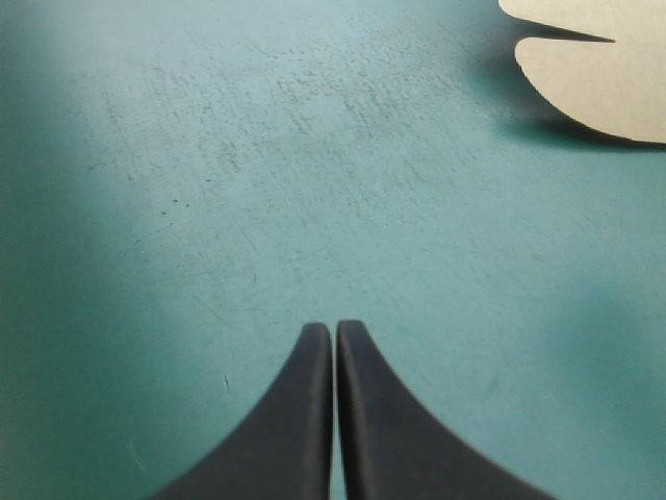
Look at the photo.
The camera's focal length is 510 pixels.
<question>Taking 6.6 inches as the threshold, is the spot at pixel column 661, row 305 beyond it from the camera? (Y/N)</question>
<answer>Y</answer>
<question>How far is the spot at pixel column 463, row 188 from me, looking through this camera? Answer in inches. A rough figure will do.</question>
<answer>About 15 inches</answer>
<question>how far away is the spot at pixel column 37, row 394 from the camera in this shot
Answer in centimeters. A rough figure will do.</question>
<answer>About 27 centimeters</answer>
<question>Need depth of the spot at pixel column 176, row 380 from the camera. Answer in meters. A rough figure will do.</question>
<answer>About 0.28 meters</answer>
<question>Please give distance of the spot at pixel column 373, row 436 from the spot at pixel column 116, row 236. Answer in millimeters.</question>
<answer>About 315 millimeters</answer>
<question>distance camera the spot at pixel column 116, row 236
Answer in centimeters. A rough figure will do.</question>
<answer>About 35 centimeters</answer>
